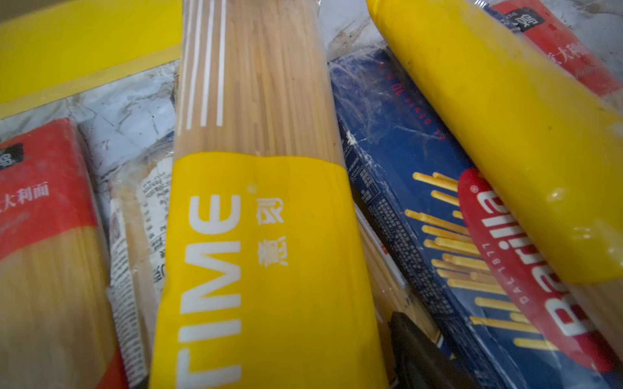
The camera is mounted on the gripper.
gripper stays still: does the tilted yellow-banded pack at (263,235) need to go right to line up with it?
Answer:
Yes.
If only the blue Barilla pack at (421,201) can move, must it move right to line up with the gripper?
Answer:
No.
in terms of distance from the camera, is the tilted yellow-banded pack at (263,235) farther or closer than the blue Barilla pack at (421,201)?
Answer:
closer
